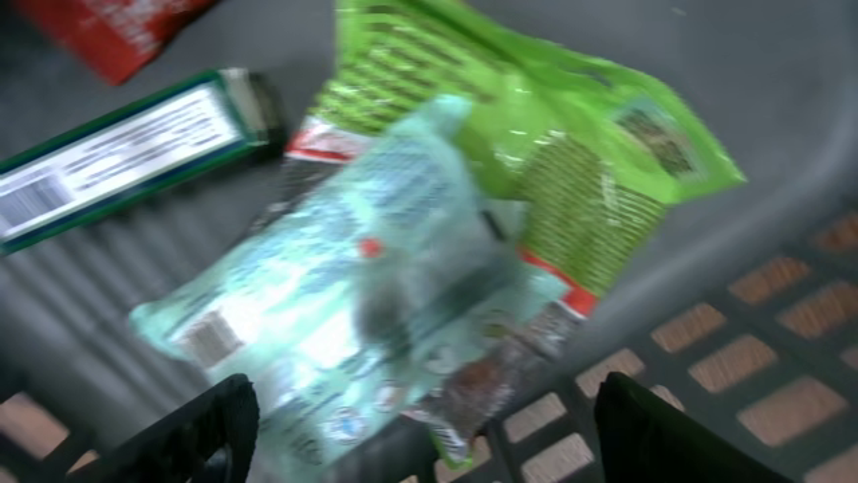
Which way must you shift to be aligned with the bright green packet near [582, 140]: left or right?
Right.
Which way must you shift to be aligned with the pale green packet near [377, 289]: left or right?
Left.
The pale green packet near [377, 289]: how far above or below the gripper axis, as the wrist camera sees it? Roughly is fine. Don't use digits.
Four millimetres up.
